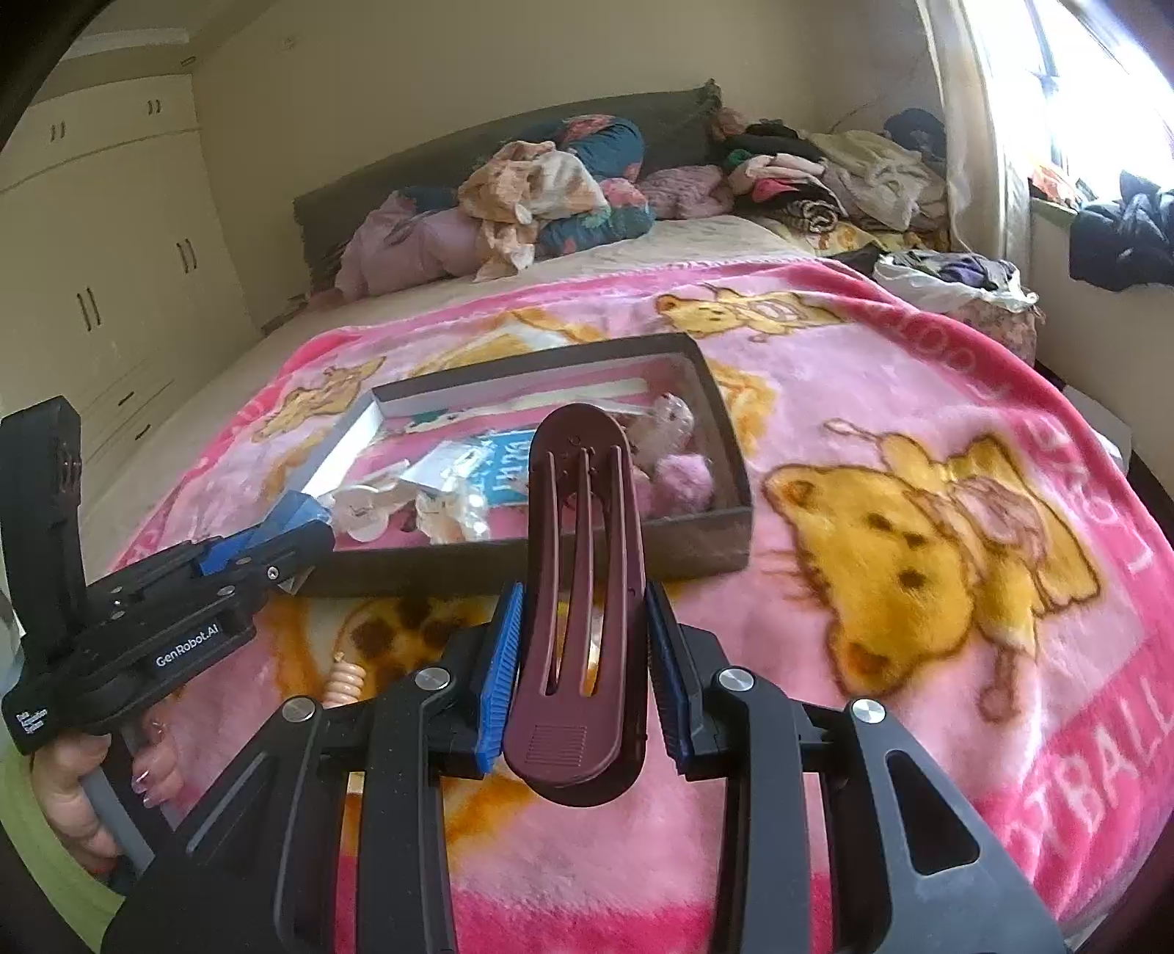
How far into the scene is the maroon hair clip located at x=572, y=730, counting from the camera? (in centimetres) About 7.9 cm
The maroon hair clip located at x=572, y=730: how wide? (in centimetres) About 2.9 cm
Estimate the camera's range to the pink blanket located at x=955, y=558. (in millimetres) About 165 mm
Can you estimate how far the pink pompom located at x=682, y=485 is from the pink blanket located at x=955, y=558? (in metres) About 0.150 m
